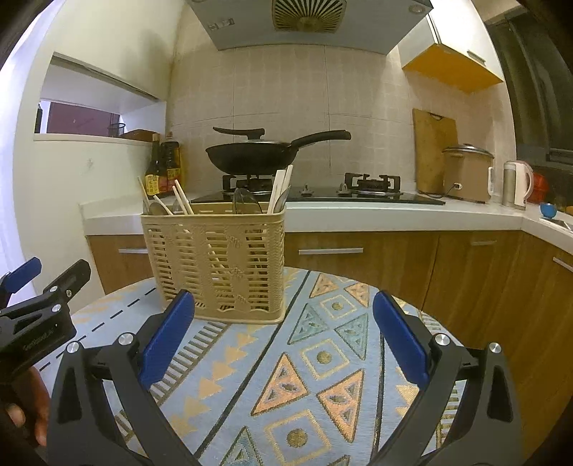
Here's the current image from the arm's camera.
Question: I'd like the distance from the camera to the round table at x=322, y=376. Report lengths in cm.
Answer: 18.7

Question: Does point x=394, y=247 or point x=287, y=376 sit farther from the camera?
Answer: point x=394, y=247

Question: Guess how far point x=458, y=298 is from the lens. Report lengths in cm.
Answer: 52.6

Question: State how much farther from the camera point x=424, y=280 is than point x=309, y=312. Report lengths in cm.
Answer: 21.6

Question: What distance is point x=400, y=254 from the camera at in cm?
Answer: 48.2

Question: How far into the scene is point x=437, y=227, counting from the camera in cm?
Answer: 44.7

